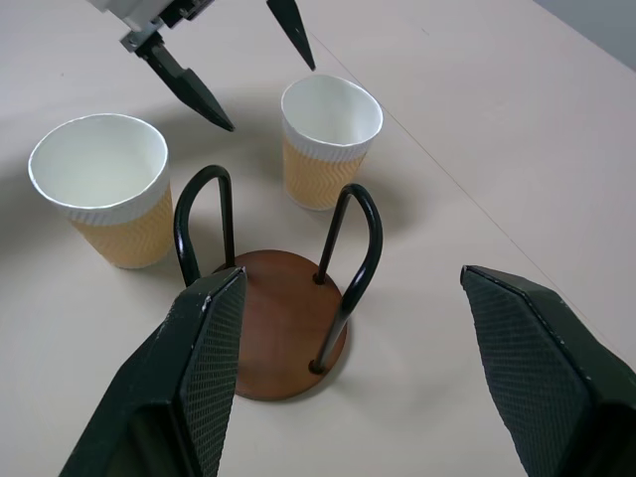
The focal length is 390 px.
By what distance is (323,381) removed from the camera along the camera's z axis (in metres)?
0.26

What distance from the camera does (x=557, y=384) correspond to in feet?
0.21

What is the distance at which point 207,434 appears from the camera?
0.231 feet

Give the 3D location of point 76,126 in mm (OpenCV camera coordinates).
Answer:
(-143, -68, 236)

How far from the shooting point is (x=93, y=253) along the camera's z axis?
11.05 inches

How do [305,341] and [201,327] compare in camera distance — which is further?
[305,341]

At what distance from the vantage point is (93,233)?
23.4cm

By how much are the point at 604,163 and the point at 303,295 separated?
37.4 centimetres

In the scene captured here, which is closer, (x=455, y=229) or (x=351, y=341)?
(x=351, y=341)

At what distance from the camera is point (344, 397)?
25.6cm

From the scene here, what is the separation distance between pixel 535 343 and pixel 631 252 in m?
0.39

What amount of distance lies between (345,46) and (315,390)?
1.254ft

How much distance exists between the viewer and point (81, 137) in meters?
0.24

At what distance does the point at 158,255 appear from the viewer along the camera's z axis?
0.28 m

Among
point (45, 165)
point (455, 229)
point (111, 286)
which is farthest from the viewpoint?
point (455, 229)

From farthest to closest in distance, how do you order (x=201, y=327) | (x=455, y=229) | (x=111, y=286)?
(x=455, y=229) → (x=111, y=286) → (x=201, y=327)

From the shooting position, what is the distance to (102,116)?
0.785 ft

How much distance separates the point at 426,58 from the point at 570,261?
0.29 metres

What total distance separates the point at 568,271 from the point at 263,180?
0.910 ft

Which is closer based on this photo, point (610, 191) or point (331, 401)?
point (331, 401)

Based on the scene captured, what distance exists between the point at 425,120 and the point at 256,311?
27.4 cm

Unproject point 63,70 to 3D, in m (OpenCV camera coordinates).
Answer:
(-0.235, -0.161, 0.368)

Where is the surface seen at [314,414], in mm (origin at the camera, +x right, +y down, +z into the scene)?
(2, 111, 248)
